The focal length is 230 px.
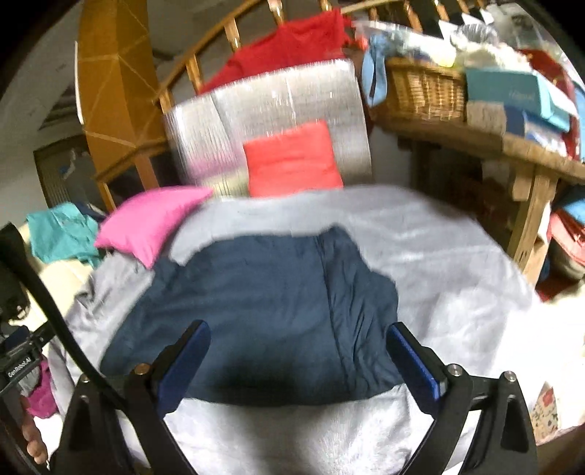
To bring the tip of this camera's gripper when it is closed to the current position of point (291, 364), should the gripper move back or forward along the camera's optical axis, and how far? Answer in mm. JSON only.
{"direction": "forward", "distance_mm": 98}

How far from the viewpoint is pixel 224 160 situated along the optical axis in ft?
3.39

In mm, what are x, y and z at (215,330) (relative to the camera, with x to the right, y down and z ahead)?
(-103, 95, 264)

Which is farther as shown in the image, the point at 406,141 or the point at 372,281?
the point at 406,141

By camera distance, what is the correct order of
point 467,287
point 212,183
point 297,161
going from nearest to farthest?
1. point 467,287
2. point 297,161
3. point 212,183

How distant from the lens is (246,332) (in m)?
0.26

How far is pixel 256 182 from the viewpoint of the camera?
92.4 cm

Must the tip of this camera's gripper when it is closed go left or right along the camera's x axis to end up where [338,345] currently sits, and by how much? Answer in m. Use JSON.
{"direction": "right", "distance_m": 0.046}

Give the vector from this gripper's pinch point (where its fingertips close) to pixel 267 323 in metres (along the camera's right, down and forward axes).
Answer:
(-0.036, 0.046, 0.138)

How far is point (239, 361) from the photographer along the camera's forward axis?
0.23 meters

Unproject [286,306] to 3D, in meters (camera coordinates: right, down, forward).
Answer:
(-0.012, 0.064, 0.285)

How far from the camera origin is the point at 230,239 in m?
0.41

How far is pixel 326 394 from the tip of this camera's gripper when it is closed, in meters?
0.14

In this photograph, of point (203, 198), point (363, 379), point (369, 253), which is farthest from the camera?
point (203, 198)

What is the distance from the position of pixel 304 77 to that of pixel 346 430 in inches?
45.64

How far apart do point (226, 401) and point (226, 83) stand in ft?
3.86

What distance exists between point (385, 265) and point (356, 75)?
906 mm

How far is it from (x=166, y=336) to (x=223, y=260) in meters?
0.16

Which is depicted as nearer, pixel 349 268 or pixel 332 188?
pixel 349 268

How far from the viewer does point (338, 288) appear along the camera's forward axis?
0.29m

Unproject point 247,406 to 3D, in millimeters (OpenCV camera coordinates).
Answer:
(-59, 184, 227)

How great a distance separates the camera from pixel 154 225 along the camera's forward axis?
1.980 ft

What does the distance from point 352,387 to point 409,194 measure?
2.066 ft

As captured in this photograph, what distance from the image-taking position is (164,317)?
0.994 ft

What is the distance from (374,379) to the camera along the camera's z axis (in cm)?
19.9

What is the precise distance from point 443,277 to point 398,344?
0.32 m

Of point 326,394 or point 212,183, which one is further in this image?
point 212,183
